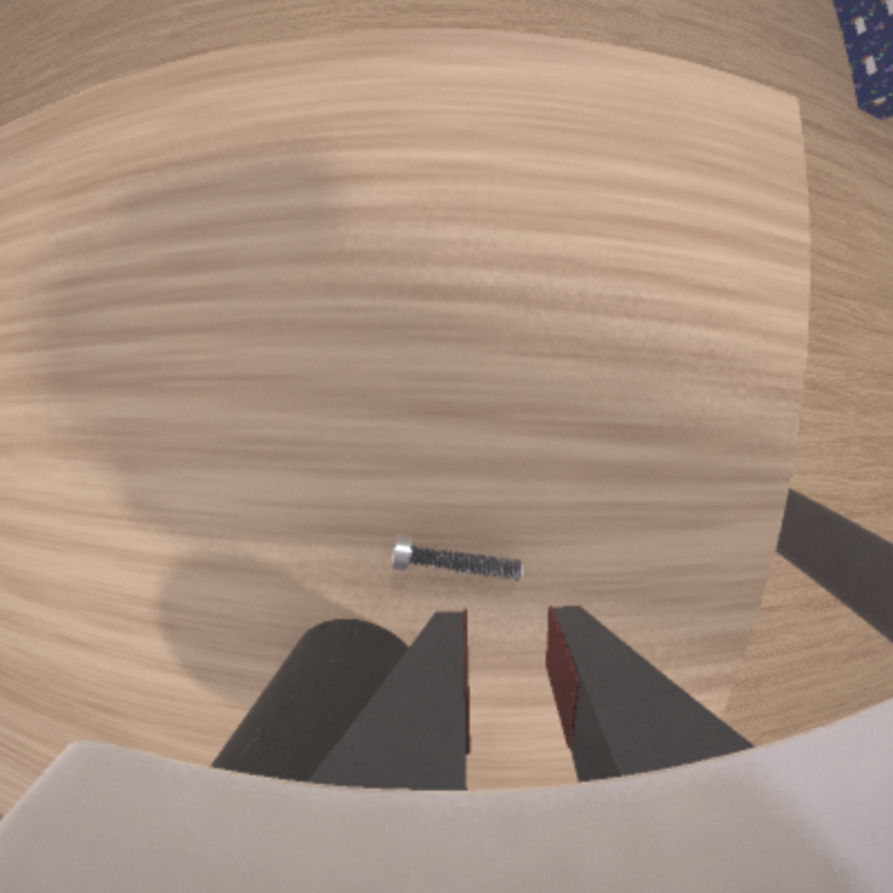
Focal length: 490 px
Q: Relative to the gripper, how far over to the left or right is the bolt, in mm? Positive means right.
A: -13
Q: Relative to the gripper, how far over to the left or right is the spot at pixel (341, 303), in mm? Use signs: + is right.
A: -50
Q: Relative to the gripper, how far over to the left or right is the spot at pixel (664, 437), in mm? Positive means right.
A: 61
Q: Relative to the gripper, how far over to the left or right is the spot at pixel (455, 459), in mm? Count right as positive.
A: -13
Q: Forward gap along the tool axis between gripper tips and the bolt, in mm?
A: 51
Q: Robot self-check: advance 35 millimeters in gripper direction; still short of the spot at pixel (455, 459)? Write 1 for yes and 0 for no.
A: 1
Q: Along the gripper's pointing direction, how far is the fingertip plane from the spot at pixel (664, 437), in mm?
A: 58
